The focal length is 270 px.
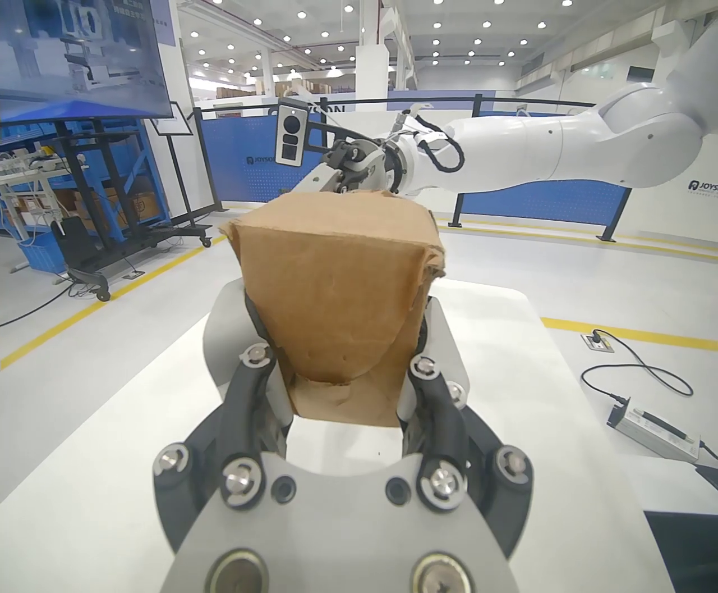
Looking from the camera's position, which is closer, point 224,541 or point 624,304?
point 224,541

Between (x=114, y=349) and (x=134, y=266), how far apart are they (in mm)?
1086

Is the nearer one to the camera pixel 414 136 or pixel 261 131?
pixel 414 136

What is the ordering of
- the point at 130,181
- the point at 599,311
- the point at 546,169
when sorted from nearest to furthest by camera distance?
the point at 546,169
the point at 599,311
the point at 130,181

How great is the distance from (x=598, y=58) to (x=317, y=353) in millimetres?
7206

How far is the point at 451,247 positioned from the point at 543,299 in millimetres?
919

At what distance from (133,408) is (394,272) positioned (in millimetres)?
375

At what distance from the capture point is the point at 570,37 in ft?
13.994

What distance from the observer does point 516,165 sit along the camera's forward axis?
30.5cm

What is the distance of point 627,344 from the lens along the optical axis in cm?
126.3

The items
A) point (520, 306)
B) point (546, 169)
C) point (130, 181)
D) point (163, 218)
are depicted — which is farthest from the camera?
point (163, 218)

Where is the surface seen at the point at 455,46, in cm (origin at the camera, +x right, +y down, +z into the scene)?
(231.8, -522.2, 516.2)

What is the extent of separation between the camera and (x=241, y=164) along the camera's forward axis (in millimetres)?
3076

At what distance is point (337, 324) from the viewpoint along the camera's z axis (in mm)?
95

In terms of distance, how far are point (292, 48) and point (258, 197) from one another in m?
3.986

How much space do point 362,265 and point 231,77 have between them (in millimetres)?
6477

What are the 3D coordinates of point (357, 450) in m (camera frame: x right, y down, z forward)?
(0.015, 0.156, 0.278)

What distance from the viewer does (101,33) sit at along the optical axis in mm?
1422

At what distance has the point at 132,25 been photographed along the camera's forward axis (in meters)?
1.586

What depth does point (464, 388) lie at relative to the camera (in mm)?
86

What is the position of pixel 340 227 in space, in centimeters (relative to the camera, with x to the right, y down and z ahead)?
(-0.1, -2.3, 8.5)

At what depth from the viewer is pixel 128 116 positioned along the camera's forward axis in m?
1.718
